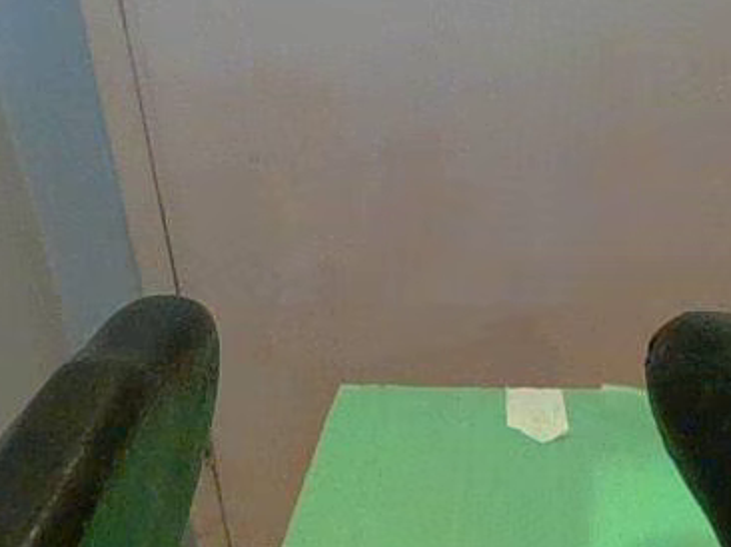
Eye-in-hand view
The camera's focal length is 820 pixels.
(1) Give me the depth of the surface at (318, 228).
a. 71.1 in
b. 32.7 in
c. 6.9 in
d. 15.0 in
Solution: b. 32.7 in
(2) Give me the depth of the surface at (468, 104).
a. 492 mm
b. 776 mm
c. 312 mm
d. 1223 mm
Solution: b. 776 mm
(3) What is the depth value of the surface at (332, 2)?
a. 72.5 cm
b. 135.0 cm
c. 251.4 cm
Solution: a. 72.5 cm
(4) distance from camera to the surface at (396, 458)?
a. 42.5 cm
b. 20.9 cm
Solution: a. 42.5 cm
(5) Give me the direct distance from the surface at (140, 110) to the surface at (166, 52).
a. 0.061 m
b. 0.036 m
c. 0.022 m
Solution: a. 0.061 m
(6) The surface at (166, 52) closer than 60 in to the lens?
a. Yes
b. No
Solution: a. Yes
